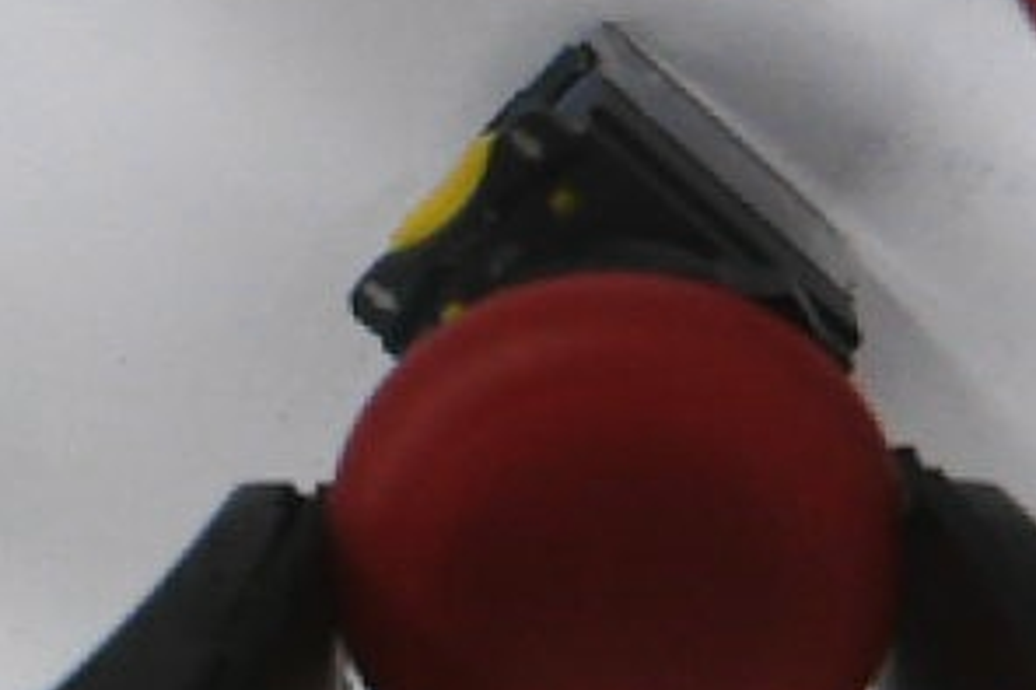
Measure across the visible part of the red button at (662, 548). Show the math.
Physical span ≈ 3.5 cm
Opposite edges: (334, 548), (897, 548)
Apparent span = 897 - 334 = 563 px
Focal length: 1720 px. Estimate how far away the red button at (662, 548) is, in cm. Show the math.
Distance from the camera = focal length · physical span / apparent span = 1720 · 3.5 / 563 = 10.7 cm
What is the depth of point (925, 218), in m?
0.184
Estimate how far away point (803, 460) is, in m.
0.106
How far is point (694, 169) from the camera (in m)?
0.150
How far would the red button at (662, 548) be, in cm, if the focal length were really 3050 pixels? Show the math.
Distance from the camera = focal length · physical span / apparent span = 3050 · 3.5 / 563 = 19.0 cm
